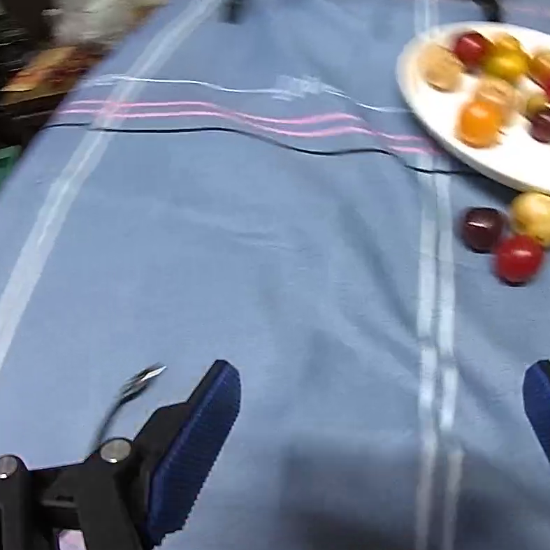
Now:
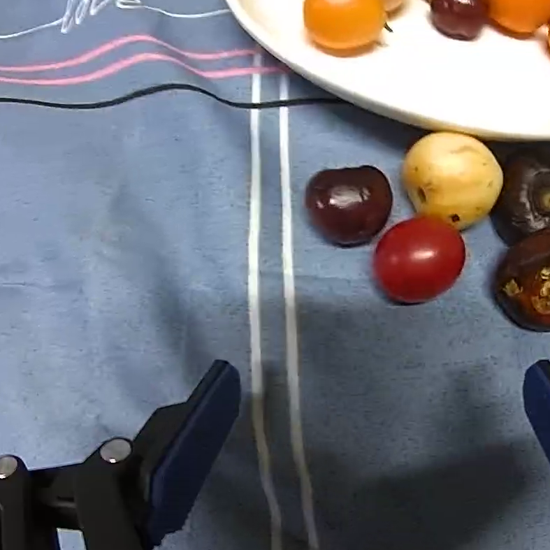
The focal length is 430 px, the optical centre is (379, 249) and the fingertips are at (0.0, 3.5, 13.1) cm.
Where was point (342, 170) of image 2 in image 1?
[477, 208]
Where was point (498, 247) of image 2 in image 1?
out of view
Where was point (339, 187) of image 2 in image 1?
[475, 217]
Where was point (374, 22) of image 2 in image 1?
[495, 129]
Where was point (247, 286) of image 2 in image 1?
[423, 265]
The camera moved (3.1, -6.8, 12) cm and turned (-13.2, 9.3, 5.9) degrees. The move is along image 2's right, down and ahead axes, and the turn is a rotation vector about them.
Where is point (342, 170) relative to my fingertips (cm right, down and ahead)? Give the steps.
Same point in image 1: (477, 208)
Lens distortion: small
Corrected for the turn = (477, 208) rotated by (13.2, -9.3, -5.9) degrees = (399, 99)
Parallax in y = 99 - 170 = -71 px
Pixels from centre = 99 - 249 = -150 px
Depth = (focal length * move down - pixels from centre * move ahead) / parallax = (430 * (-6.8) - (-150) * 12) / (-71) = (-2924 - (-1800)) / (-71) = -1124 / (-71) = 15.8 cm
Right of the camera = (x - centre x) * depth / focal length = (342 - 379) * 15.8 / 430 = -1.4 cm
Down from the camera = (y - centre y) * depth / focal length = (170 - 249) * 15.8 / 430 = -2.9 cm
Offset = (right, down, depth) - fingertips = (-1.4, -2.9, 15.8) - (0.0, 3.5, 13.1) = (-1.4, -6.4, 2.7) cm
Between the fingers? no
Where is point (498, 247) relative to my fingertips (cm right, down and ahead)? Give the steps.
Same point in image 1: out of view, so can't triangulate
Estimated depth ~ 17.6 cm
Right of the camera = (x - centre x) * depth / focal length = (498 - 379) * 17.6 / 430 = 4.9 cm
Down from the camera = (y - centre y) * depth / focal length = (247 - 249) * 17.6 / 430 = -0.1 cm
Offset = (right, down, depth) - fingertips = (4.9, -0.1, 17.6) - (0.0, 3.5, 13.1) = (4.9, -3.6, 4.5) cm
Between the fingers? no
